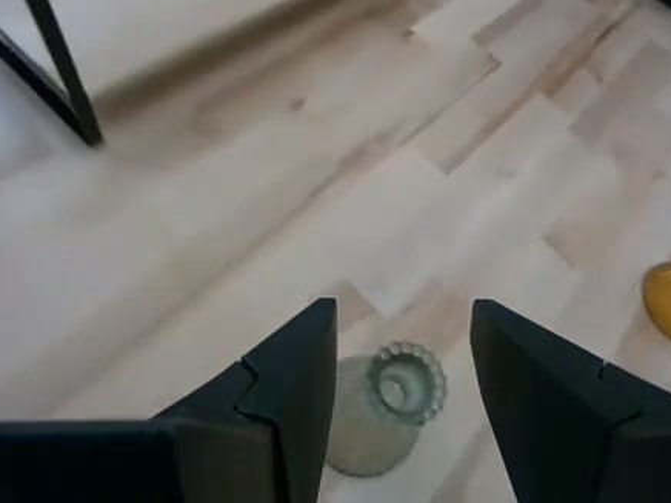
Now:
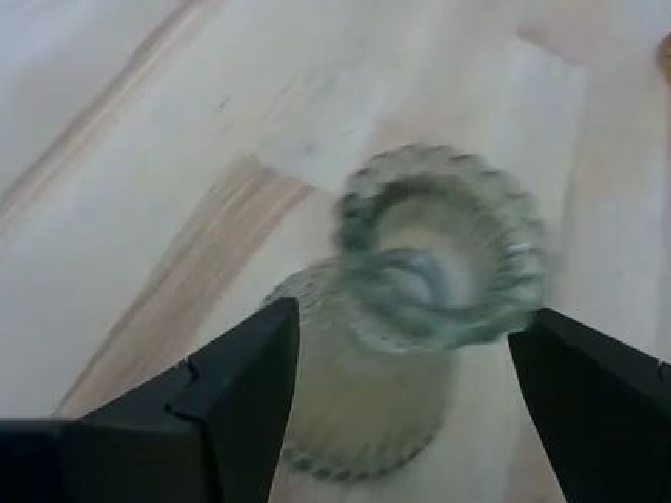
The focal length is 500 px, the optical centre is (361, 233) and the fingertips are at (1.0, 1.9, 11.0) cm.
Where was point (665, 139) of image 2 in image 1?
[621, 336]
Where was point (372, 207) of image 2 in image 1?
[384, 363]
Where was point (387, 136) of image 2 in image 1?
[432, 288]
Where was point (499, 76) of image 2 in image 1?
[518, 265]
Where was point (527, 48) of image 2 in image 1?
[545, 250]
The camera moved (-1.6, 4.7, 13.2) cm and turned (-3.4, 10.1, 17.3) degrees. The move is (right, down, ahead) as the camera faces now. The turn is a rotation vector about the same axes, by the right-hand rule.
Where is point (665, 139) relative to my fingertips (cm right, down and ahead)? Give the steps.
Match in image 1: (621, 336)
Lens distortion: small
Without the rotation = (621, 336) rotated by (3.4, -10.1, -17.3) degrees = (530, 237)
Shift in x = 530 - 665 = -135 px
Pixels from centre = 530 - 361 = 169 px
Depth = (focal length * move right - pixels from centre * move ahead) / shift = (500 * (-1.6) - 169 * 13.2) / (-135) = (-800 - 2230.8) / (-135) = -3030.8 / (-135) = 22.5 cm
Right of the camera ~ 13.9 cm
Down from the camera ~ -4.3 cm
From the fingertips = (right, down, depth) - fingertips = (13.9, -4.3, 22.5) - (1.0, 1.9, 11.0) = (12.9, -6.2, 11.5) cm
Is that point where the fingertips would close? no
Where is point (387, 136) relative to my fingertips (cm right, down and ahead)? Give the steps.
Match in image 1: (432, 288)
Lens distortion: small
Without the rotation = (432, 288) rotated by (3.4, -10.1, -17.3) degrees = (353, 248)
Shift in y = 248 - 136 = 112 px
Pixels from centre = 248 - 233 = 15 px
Depth = (focal length * move down - pixels from centre * move ahead) / shift = (500 * 4.7 - 15 * 13.2) / 112 = (2350 - 198) / 112 = 2152 / 112 = 19.2 cm
Right of the camera = (x - centre x) * depth / focal length = (387 - 361) * 19.2 / 500 = 1.0 cm
Down from the camera = (y - centre y) * depth / focal length = (136 - 233) * 19.2 / 500 = -3.7 cm
From the fingertips = (right, down, depth) - fingertips = (1.0, -3.7, 19.2) - (1.0, 1.9, 11.0) = (0.0, -5.6, 8.2) cm
Is that point where the fingertips would close? no
